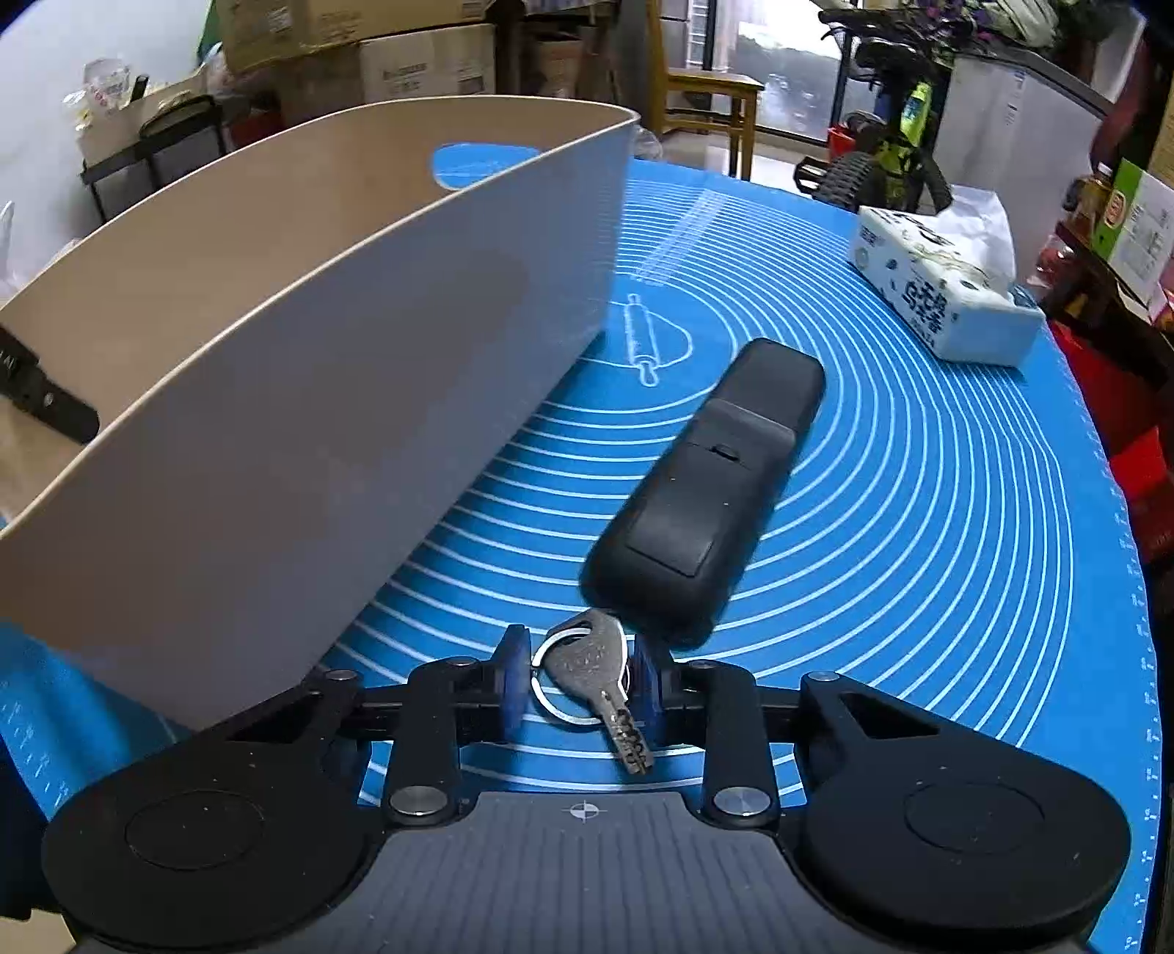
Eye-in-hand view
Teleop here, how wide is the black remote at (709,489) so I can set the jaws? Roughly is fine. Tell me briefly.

roughly 0.04 metres

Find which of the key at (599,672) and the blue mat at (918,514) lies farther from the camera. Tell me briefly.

The blue mat, by depth.

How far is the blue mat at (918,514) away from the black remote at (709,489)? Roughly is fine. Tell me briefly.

~0.10 metres

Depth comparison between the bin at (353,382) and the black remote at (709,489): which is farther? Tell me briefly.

Farther: the black remote

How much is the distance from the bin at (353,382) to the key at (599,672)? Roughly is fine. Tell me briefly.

Best guess: 0.10 metres.

